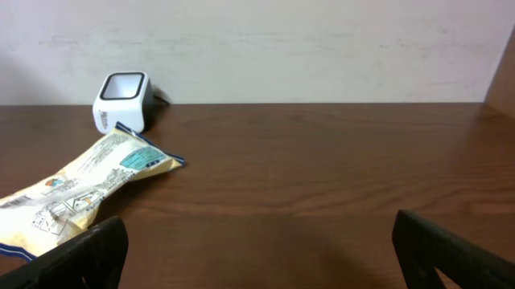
Prompt: Suppose a robot must pull the snack bag at (49, 212), not push it, so it lines up with the image centre. Which side of the snack bag at (49, 212) should the gripper hold, right or left?
Response: Right

Prompt: If the image is split into two equal columns numbered 0 and 1 from the right, which holds the snack bag at (49, 212), column 1 or column 0?
Response: Column 1

